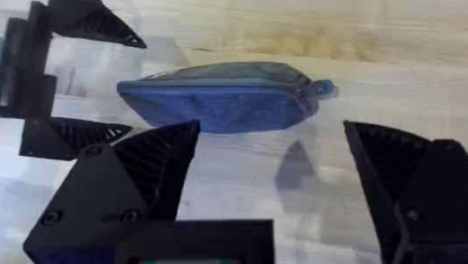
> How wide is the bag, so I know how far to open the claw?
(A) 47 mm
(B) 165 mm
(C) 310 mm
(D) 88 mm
(D) 88 mm
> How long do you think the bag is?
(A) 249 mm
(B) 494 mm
(A) 249 mm
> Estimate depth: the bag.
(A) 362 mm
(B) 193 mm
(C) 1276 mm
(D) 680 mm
(A) 362 mm
